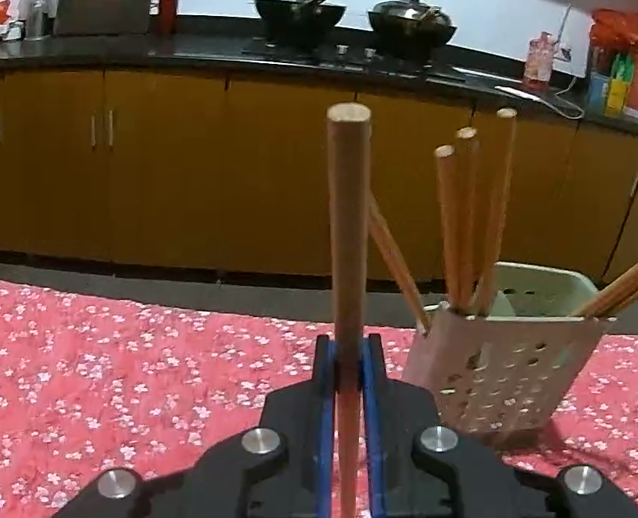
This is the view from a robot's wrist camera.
Operator: Compute the depth of the kitchen counter at (x=168, y=51) in camera coordinates. (in feet)
Robot: 4.2 ft
Operator: What's the depth to the pale perforated utensil holder at (x=502, y=370) in feet?
Robot: 1.0 ft
Operator: Distance from the kitchen counter at (x=168, y=51) to the red floral cloth at (x=45, y=386) in feet?
Robot: 4.0 ft
Operator: How far is the red floral cloth at (x=45, y=386) from where the picture was taken in feet?
Robot: 1.1 ft
